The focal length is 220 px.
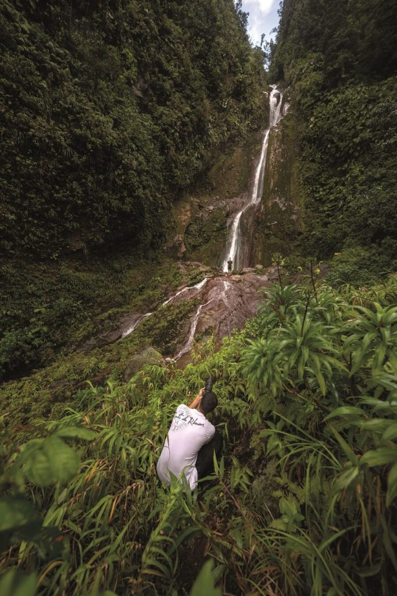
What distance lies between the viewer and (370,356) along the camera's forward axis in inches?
51.0

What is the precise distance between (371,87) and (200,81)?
8193mm

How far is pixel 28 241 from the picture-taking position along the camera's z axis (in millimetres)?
6844

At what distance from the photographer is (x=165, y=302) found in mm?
7855

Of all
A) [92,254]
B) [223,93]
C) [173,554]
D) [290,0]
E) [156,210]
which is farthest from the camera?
[290,0]

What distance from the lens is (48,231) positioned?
723 cm

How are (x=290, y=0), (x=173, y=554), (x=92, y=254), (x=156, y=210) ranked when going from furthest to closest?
(x=290, y=0) > (x=156, y=210) > (x=92, y=254) > (x=173, y=554)

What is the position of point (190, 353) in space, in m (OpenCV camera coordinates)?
(-0.17, 1.16, 4.63)

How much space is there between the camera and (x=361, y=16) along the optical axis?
9242 millimetres

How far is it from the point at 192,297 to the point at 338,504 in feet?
20.9

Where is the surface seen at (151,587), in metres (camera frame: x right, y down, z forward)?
(-0.26, 1.60, 1.21)

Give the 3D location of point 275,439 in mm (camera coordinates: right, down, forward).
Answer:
(556, 1026, 1593)

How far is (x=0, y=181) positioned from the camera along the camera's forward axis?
239 inches

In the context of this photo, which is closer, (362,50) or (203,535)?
(203,535)

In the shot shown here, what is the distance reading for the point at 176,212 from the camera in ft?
38.7

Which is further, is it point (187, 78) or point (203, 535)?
point (187, 78)

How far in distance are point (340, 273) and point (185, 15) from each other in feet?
52.6

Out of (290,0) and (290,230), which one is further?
(290,0)

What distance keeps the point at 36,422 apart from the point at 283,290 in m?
3.28

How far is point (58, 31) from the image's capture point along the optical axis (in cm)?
688

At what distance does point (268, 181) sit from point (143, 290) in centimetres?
930

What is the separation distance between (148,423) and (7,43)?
31.4ft

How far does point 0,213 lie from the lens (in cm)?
613
